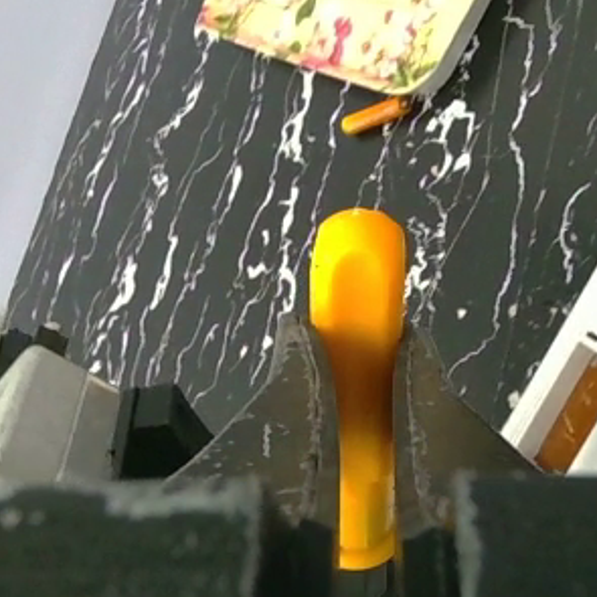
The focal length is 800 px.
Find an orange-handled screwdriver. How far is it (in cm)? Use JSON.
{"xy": [361, 249], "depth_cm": 12.6}
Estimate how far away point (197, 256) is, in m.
0.513
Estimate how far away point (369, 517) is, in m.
0.138
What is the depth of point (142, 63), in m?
0.699
